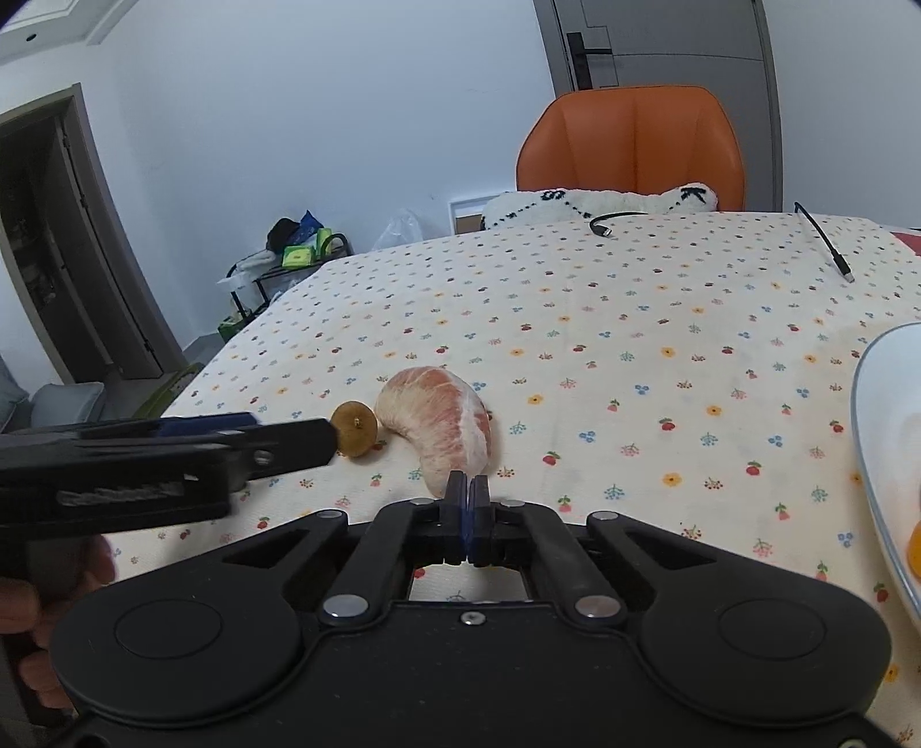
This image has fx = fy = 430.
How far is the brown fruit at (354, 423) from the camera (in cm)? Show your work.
Actual size ≈ 2.8 cm
Edges: (348, 401), (363, 456)
Size in the image = √((363 - 348)² + (456 - 401)²) = 57 px
Distance from the camera = focal length × actual size / size in the image = 430 × 2.8 / 57 = 21.1 cm
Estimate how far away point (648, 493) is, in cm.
15.7
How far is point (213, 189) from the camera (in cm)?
176.1
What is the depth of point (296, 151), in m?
1.607
